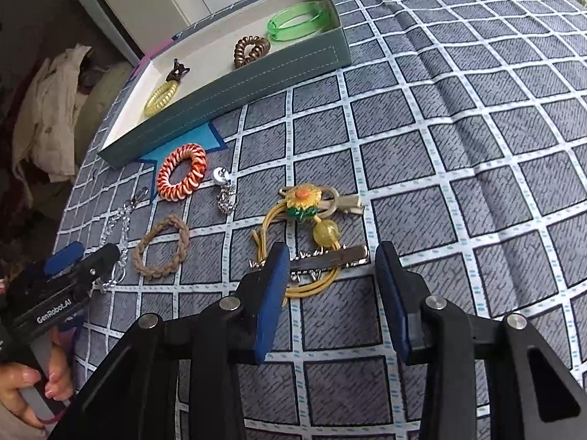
the sunflower charm seen at column 301, row 200 width estimate: 1.8 centimeters
the black clip seen at column 180, row 69 depth value: 30.4 centimeters
